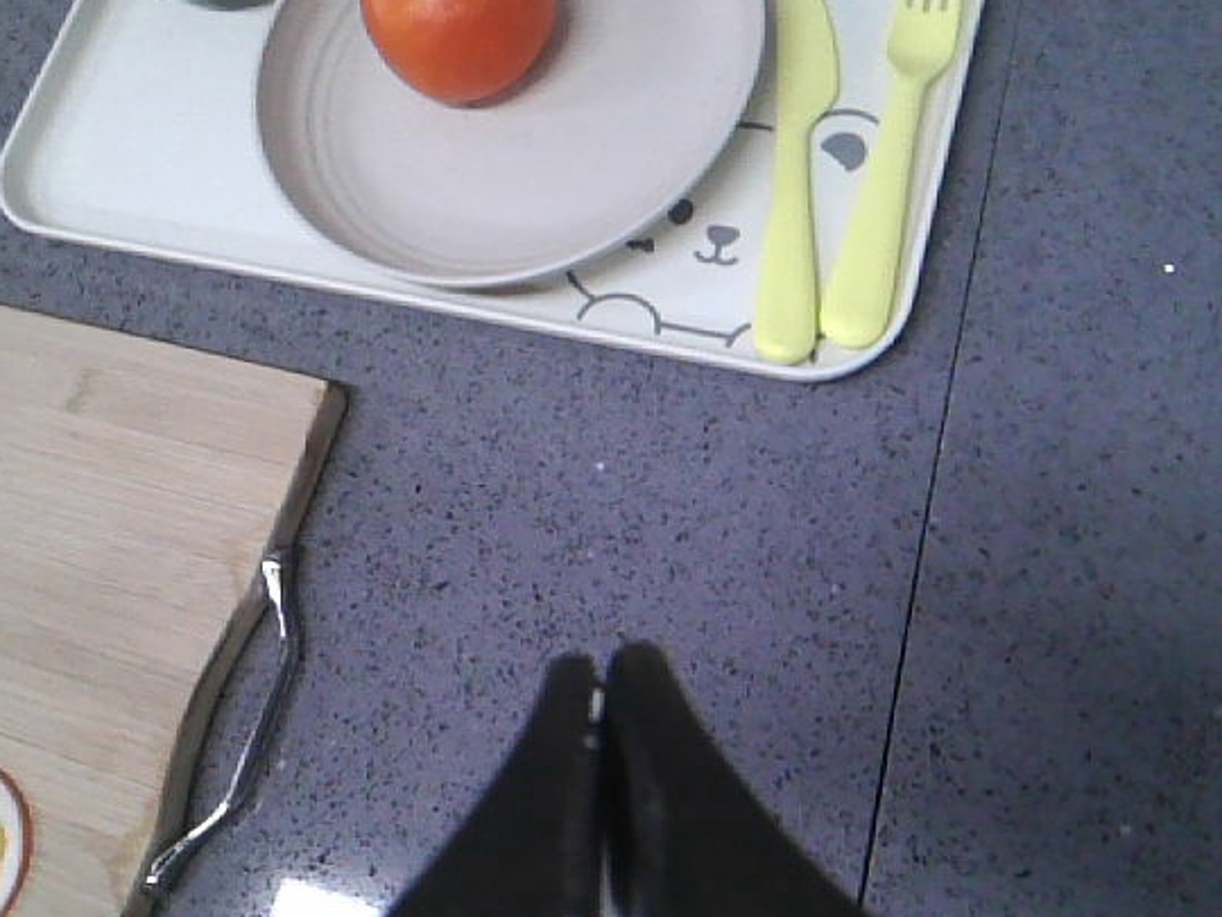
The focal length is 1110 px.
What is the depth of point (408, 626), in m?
0.380
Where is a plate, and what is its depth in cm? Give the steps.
Location: (508, 191)
Edges: (256, 101), (745, 101)
Apparent span = 745 - 256 = 489 px
True span ≈ 18.9 cm
Distance from the camera = focal length * true span / apparent span = 1110 * 18.9 / 489 = 42.9 cm
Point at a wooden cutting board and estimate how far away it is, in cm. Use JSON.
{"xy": [91, 485], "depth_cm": 40.5}
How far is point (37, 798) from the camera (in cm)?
37.0
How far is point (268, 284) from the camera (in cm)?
43.8
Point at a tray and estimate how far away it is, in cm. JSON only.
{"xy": [132, 152], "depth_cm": 47.0}
